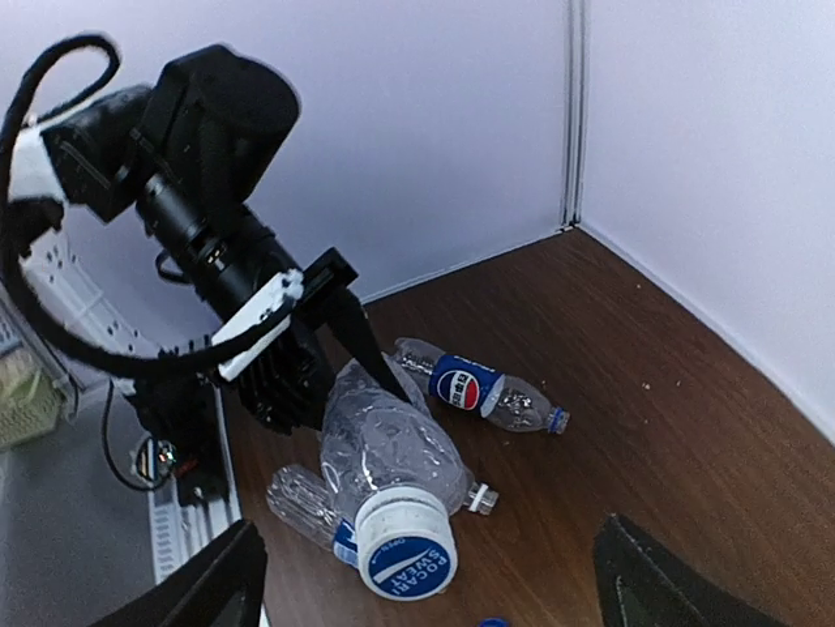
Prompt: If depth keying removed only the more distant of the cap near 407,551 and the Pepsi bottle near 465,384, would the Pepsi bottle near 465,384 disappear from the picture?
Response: Yes

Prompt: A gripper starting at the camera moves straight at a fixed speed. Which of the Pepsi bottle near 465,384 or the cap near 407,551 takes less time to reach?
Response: The cap

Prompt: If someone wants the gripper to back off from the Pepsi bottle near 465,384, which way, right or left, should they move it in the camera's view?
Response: Left

